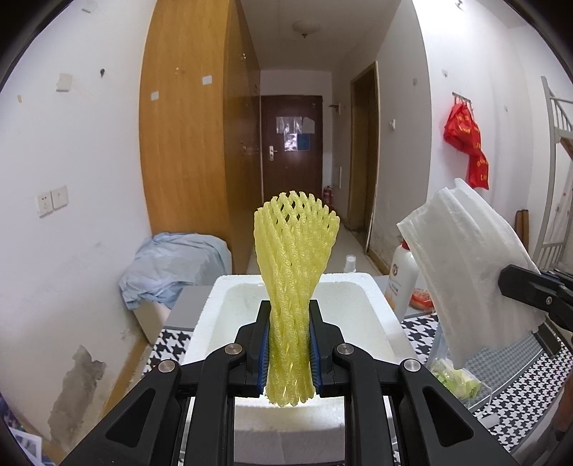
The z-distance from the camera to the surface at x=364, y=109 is 2.20m.
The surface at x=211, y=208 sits 1.30m from the camera.
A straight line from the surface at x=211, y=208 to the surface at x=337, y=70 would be 3.11m long.
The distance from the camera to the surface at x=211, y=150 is 1.14m.
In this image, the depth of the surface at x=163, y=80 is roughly 0.90m.
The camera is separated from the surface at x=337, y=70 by 2.54m.
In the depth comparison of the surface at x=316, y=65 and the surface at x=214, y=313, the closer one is the surface at x=214, y=313.
